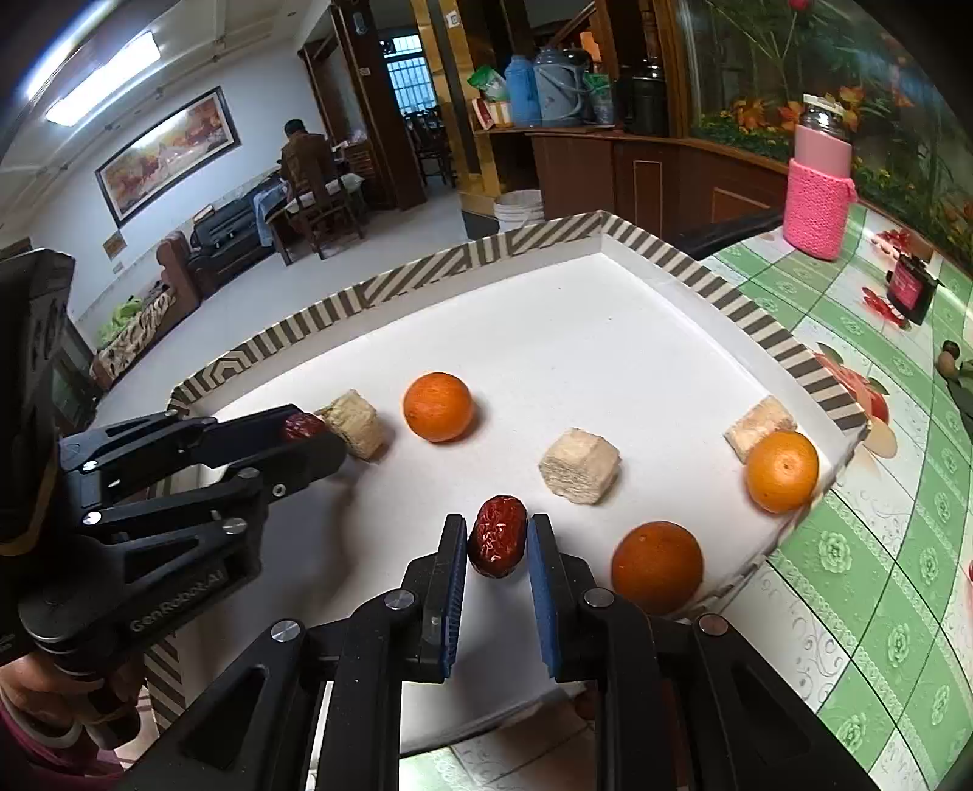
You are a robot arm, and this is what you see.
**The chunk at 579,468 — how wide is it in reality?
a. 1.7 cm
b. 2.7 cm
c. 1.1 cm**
b. 2.7 cm

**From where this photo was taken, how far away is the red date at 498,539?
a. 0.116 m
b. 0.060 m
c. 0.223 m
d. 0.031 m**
a. 0.116 m

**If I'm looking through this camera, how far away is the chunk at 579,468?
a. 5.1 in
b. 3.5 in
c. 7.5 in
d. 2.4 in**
a. 5.1 in

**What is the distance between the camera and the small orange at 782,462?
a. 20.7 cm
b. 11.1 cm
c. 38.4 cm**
b. 11.1 cm

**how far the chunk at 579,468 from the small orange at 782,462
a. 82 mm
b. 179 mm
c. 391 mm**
a. 82 mm

